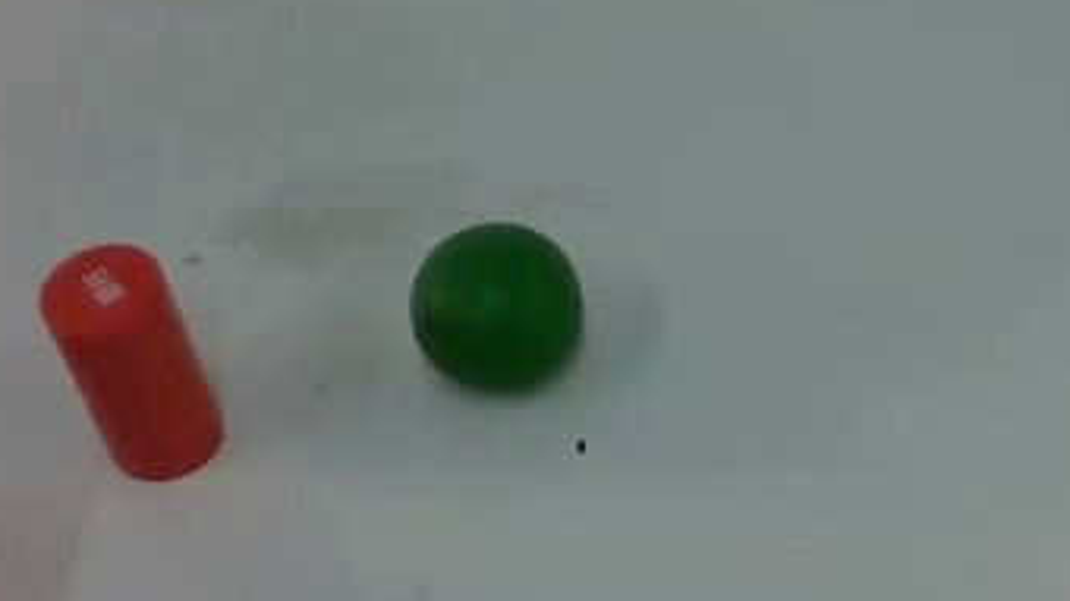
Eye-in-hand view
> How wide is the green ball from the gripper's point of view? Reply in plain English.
I'd estimate 1.6 inches.
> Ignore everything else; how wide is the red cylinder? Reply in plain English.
1.1 inches or so.
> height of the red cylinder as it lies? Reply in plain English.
It's 2.4 inches tall.
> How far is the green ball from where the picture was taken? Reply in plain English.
The green ball sits about 18.6 inches away.
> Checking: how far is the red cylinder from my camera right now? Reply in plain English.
It's 17.4 inches away.
